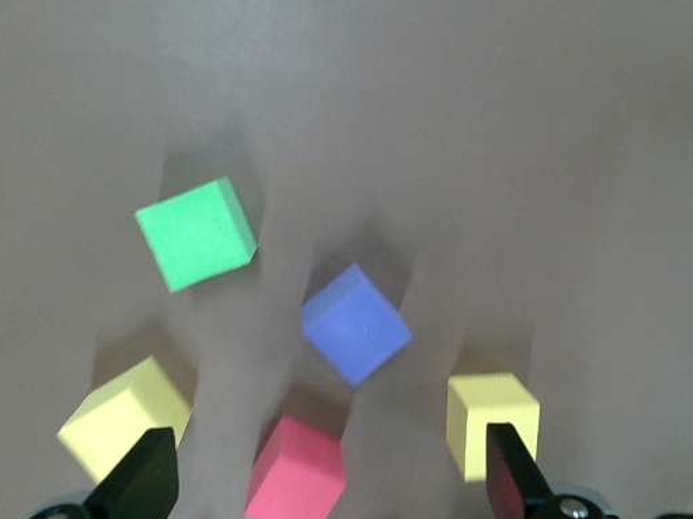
The 3D distance between the yellow block at (x=141, y=400) and the green cube at (x=198, y=235) comes to 134 millimetres.
Width-wise, the purple block at (x=353, y=325) comes in at 76 millimetres.
A string stretched from the red block at (x=299, y=472) to the yellow foam cube at (x=482, y=400) would measure 157 millimetres.
